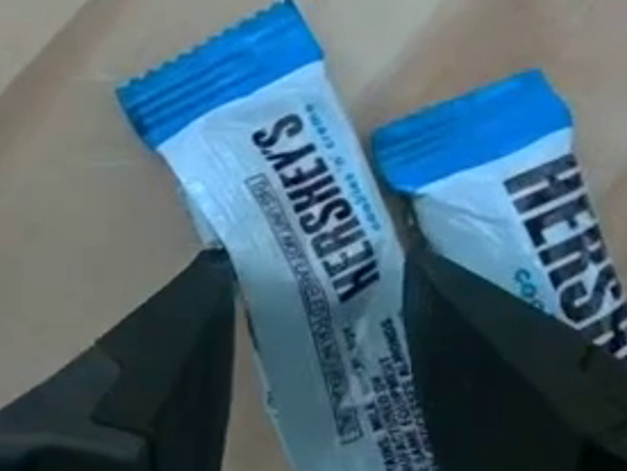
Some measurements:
<question>What's the blue crimp at x=471, y=130's width in centimeters?</question>
<answer>1.2</answer>
<question>How long is the blue crimp at x=471, y=130 at its longest point in centimeters?</question>
<answer>3.2</answer>
<question>The blue crimp at x=471, y=130 is how far from the camera in centimeters?</question>
<answer>12.0</answer>
